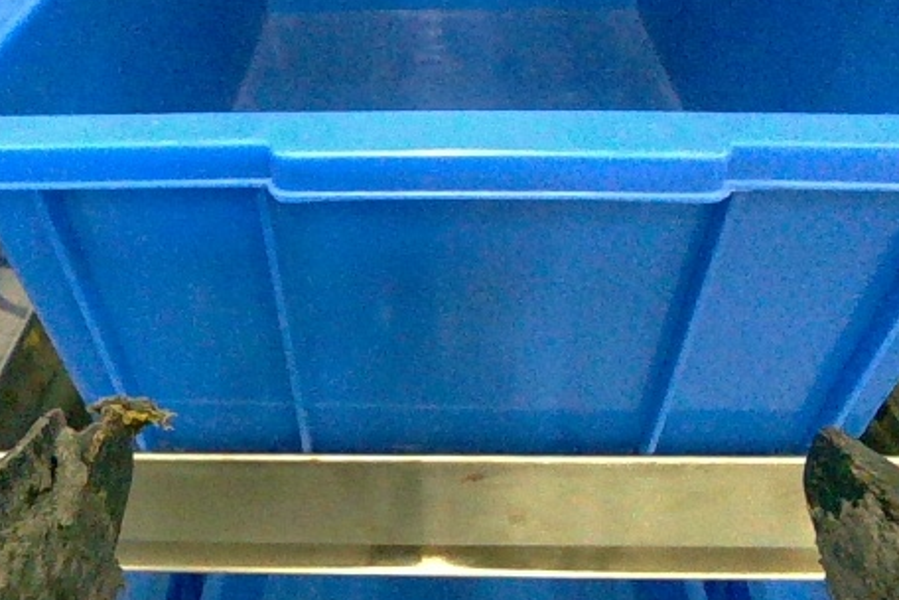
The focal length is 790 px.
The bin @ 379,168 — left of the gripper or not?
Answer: Yes.
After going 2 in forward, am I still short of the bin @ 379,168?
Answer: Yes.
